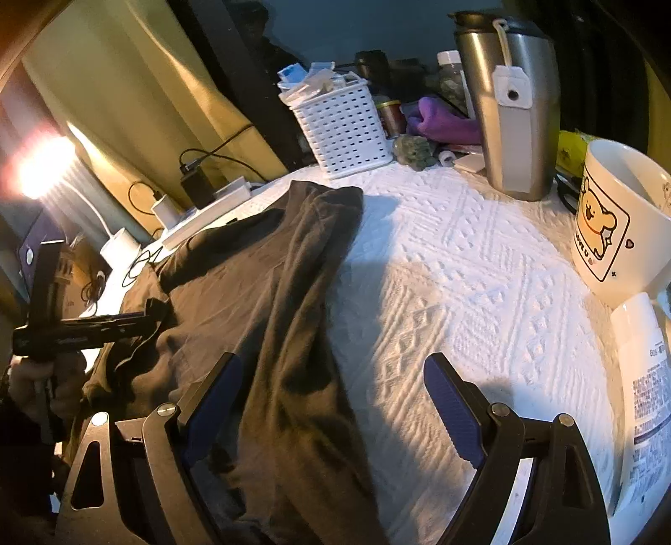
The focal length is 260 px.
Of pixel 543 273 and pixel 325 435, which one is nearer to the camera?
pixel 325 435

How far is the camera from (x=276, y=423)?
0.122m

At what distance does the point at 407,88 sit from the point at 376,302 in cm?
57.1

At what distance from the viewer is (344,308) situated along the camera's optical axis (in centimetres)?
18.0

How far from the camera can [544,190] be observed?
16.1 cm

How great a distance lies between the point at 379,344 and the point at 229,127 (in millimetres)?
382

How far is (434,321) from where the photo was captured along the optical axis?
0.148 metres

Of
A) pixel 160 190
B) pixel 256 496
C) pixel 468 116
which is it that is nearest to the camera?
pixel 256 496

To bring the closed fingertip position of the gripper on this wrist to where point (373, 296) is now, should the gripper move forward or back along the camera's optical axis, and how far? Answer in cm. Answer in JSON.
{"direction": "forward", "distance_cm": 4.9}

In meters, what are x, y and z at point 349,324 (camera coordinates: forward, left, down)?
(0.170, -0.010, 0.025)

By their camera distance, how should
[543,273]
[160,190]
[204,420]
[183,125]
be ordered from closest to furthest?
1. [204,420]
2. [543,273]
3. [183,125]
4. [160,190]

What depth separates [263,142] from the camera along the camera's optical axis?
354mm

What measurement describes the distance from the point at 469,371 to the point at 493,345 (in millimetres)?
21

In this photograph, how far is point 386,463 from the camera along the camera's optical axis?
4.14 inches

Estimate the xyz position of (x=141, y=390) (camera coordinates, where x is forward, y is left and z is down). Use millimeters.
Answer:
(187, 191, 104)

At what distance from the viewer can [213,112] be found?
0.292 meters

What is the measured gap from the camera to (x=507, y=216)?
0.175m

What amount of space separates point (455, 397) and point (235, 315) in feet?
0.597

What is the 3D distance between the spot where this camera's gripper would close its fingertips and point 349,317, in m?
0.047

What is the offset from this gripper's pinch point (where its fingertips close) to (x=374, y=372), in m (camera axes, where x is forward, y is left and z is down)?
(0.012, -0.023, 0.013)

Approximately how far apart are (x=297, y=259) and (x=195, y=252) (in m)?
0.171

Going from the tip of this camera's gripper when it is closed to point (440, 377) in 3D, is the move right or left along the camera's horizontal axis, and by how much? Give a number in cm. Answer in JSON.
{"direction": "right", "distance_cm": 4.2}

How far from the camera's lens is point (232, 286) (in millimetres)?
241

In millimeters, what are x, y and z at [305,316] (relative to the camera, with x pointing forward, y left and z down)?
(159, 17, 19)

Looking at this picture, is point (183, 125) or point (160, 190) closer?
point (183, 125)

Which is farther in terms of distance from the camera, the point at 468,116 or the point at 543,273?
the point at 468,116

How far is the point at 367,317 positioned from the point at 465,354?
0.068 metres
